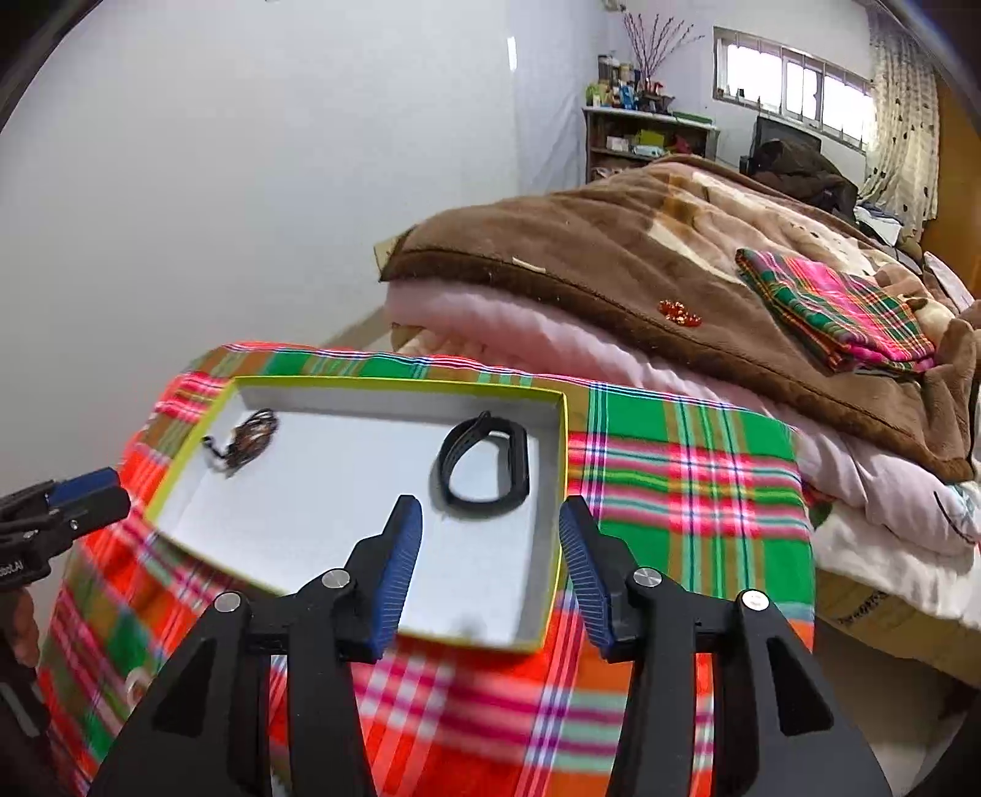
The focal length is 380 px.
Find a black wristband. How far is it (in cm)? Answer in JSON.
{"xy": [465, 435], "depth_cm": 23.1}
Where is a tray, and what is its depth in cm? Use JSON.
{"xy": [352, 444], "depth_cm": 25.5}
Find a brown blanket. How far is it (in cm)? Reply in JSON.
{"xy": [604, 250], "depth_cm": 42.6}
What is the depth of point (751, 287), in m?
0.457
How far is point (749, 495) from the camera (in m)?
0.198
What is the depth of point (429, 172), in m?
1.074
